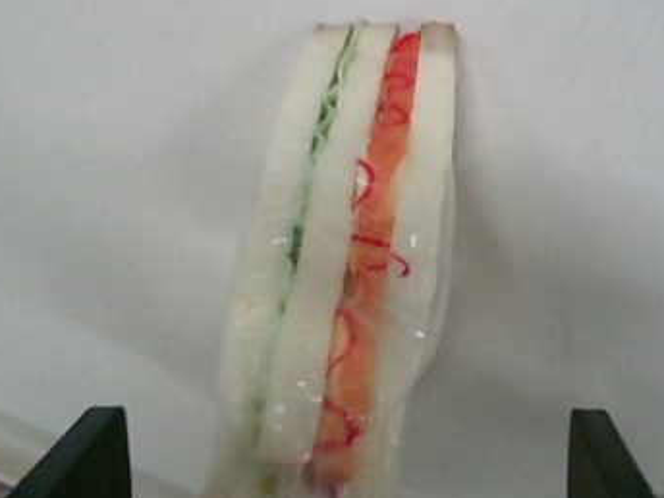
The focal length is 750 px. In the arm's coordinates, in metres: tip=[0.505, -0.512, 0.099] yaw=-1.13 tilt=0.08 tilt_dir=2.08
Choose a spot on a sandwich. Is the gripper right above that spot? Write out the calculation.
Sandwich: at (336, 284)
Spot straight below the gripper: (361, 397)
Error right in the picture: about -0.008 m
Error up in the picture: about 0.023 m
Picture right, in the arm's axes = (cos(yaw), sin(yaw)) = (cos(-1.13), sin(-1.13)) = (0.427, -0.904)
Picture up, in the arm's axes = (-sin(yaw), cos(yaw)) = (0.904, 0.427)
Move = error right * picture right + error up * picture up = -0.008 * (0.427, -0.904) + 0.023 * (0.904, 0.427) = (0.017, 0.017) m
Target = tip + move = (0.505, -0.512) + (0.017, 0.017) = (0.522, -0.495) m
Distance to move = sqrt(0.017^2 + 0.017^2) = 0.024 m
Lined up (within 0.02 m)? 0.024 >= 0.02, so no
